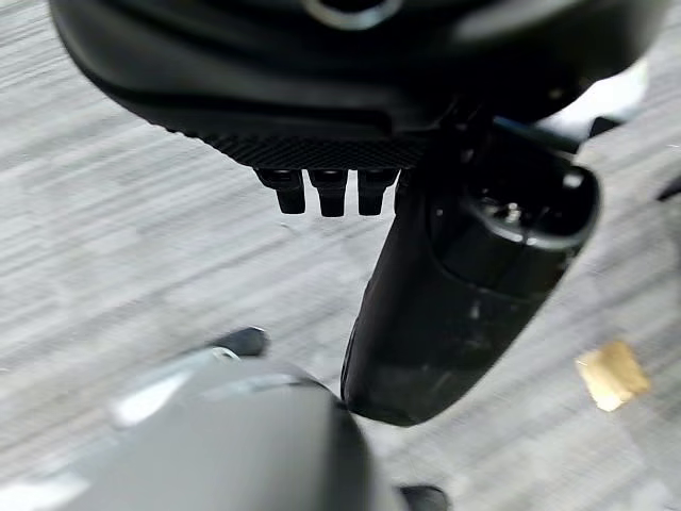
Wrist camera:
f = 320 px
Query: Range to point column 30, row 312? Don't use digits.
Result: Fifty-eight centimetres
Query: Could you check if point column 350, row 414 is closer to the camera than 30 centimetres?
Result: Yes
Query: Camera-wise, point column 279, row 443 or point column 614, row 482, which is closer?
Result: Point column 279, row 443
